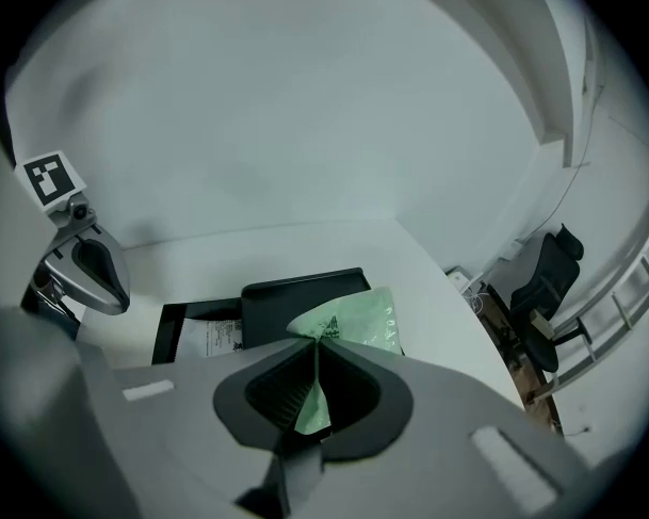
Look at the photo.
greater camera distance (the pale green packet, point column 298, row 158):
Point column 298, row 158.
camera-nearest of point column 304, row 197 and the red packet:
Not in the image.
